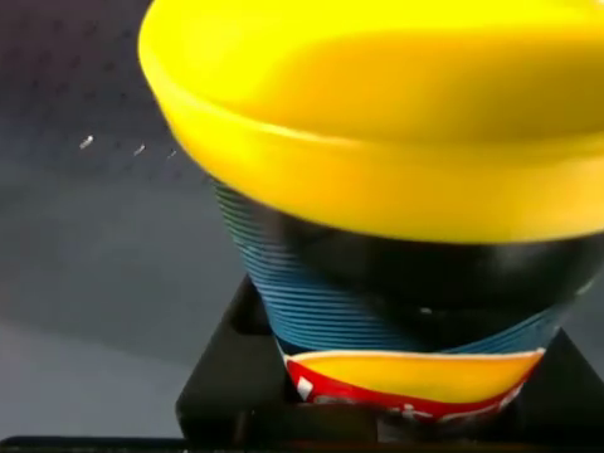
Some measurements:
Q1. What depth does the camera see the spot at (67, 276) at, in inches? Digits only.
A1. 13.1

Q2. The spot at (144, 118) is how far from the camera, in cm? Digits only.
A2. 36.2

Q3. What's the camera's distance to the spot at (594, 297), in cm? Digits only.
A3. 29.8

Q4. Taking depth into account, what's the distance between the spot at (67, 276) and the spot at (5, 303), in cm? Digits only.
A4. 4.1

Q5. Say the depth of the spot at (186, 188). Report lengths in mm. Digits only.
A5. 397

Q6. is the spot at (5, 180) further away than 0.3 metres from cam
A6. Yes

